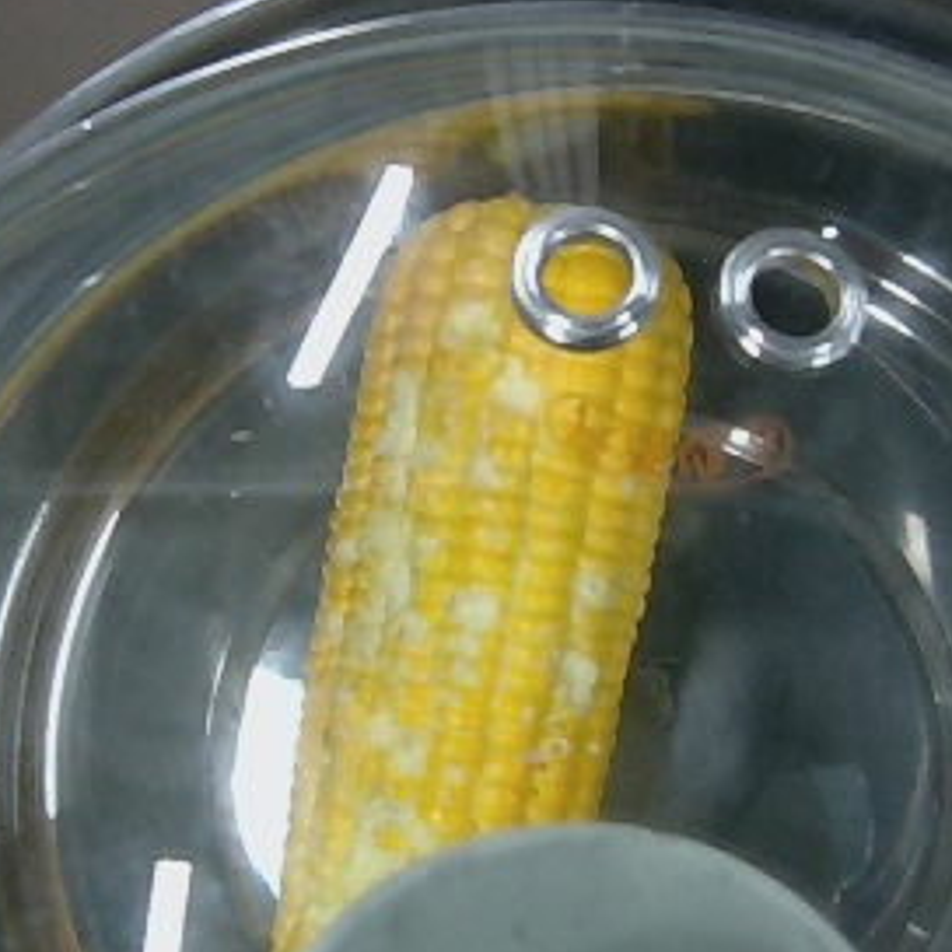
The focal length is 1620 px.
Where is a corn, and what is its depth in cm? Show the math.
Location: (509, 579)
Opposite edges: (322, 572), (638, 636)
Size in the image = √((638 - 322)² + (636 - 572)²) = 322 px
Physical size ≈ 4.8 cm
Distance = focal length × physical size / size in the image = 1620 × 4.8 / 322 = 24.1 cm
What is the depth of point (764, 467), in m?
0.272
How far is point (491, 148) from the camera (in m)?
0.216
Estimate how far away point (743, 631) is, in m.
0.287
